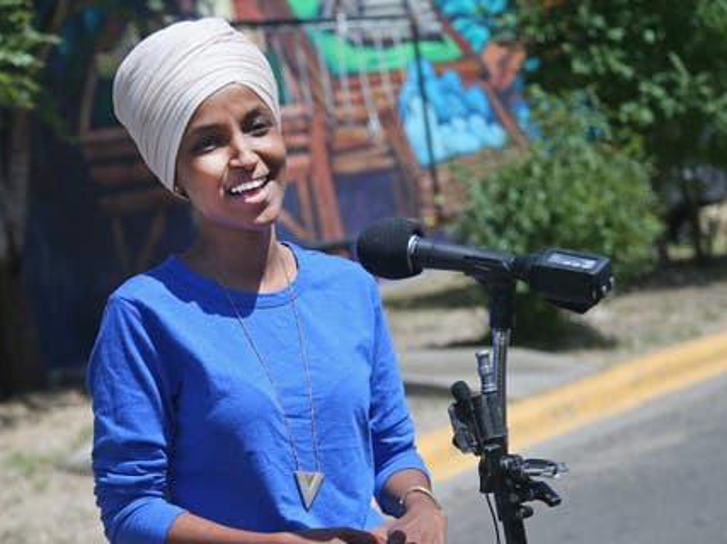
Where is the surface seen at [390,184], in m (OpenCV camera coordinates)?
(0.28, -0.90, 14.90)

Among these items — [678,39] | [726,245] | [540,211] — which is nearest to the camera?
[540,211]

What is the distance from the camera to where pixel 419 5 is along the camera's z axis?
50.6 feet

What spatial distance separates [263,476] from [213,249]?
0.37 m

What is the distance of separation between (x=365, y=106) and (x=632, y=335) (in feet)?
16.9

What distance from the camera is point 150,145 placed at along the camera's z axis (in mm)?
2195

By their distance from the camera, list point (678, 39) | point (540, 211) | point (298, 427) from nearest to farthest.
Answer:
1. point (298, 427)
2. point (540, 211)
3. point (678, 39)

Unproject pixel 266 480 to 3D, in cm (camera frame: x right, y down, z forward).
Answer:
(-14, 30, 212)

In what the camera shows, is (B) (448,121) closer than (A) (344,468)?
No

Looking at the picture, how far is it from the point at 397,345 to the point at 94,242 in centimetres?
264

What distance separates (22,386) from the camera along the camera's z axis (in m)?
9.95

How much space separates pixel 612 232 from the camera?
997 centimetres

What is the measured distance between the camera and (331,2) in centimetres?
1452

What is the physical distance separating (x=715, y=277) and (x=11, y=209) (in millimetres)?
6381

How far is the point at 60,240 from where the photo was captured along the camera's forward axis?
36.5 ft

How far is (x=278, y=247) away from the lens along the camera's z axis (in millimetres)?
2317

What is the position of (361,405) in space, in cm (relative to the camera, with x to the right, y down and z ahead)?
(0, 21, 224)

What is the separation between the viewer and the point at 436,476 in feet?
24.2

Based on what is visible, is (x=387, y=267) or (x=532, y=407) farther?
(x=532, y=407)

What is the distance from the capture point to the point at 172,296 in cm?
216

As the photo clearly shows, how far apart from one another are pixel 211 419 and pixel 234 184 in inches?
13.9

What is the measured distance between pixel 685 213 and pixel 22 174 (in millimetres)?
8210
